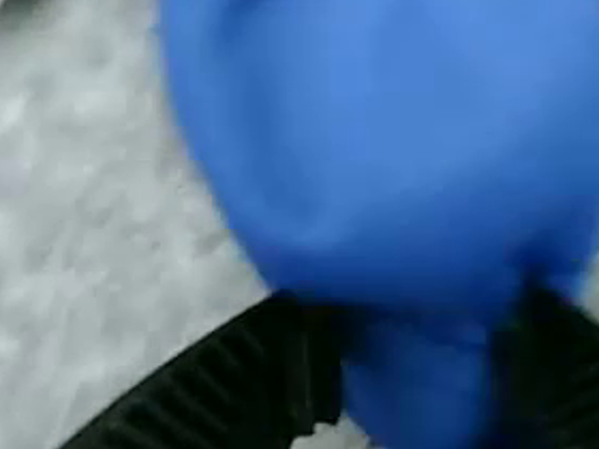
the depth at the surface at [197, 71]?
Around 13 cm.

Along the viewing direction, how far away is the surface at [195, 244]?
Somewhere near 15 cm.

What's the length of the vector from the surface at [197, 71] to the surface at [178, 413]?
They're about 4 cm apart.

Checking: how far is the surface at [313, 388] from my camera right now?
Estimated at 12 cm.

